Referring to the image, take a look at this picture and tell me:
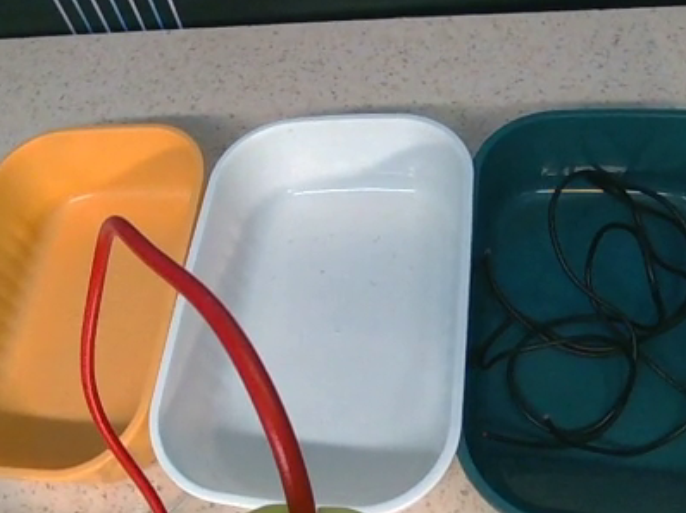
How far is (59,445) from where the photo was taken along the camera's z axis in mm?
415

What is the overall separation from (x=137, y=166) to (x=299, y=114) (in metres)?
0.13

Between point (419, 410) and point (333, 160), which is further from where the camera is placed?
point (333, 160)

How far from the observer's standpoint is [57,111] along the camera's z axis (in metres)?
0.58

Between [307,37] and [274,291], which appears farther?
[307,37]

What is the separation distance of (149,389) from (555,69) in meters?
0.37

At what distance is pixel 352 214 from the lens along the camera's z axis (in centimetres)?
46.9

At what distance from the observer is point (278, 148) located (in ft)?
1.49

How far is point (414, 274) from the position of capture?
0.44 metres

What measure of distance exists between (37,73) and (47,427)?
0.35 meters

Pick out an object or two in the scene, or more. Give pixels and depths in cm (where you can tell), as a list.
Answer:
- orange tray [9, 322]: 45.9 cm
- red cable [250, 381]
- white tray [342, 305]: 43.6 cm

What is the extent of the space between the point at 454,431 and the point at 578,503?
9.5 cm

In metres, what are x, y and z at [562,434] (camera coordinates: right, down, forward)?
(0.120, 0.098, 0.371)

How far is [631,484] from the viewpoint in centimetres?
35.7

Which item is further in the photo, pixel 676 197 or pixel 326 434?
pixel 676 197

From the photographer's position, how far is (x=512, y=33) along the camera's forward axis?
546 mm

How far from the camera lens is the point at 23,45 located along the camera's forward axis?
2.096 feet

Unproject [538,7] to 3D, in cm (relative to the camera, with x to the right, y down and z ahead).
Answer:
(15.5, -19.9, 56.0)
